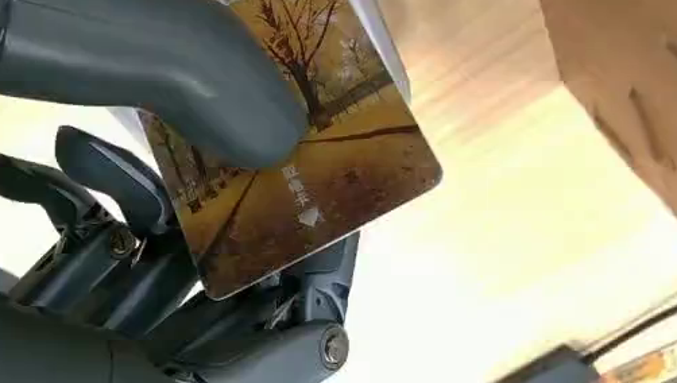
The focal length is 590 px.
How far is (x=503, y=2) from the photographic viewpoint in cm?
24.2

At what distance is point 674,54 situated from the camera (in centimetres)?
15.7

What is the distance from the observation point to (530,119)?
29.6 cm

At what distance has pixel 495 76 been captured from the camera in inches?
10.64

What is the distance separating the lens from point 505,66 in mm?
267

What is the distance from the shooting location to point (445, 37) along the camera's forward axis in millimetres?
248

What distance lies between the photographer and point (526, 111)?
0.956 feet

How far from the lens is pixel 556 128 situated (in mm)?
307

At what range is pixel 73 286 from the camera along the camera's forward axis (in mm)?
140
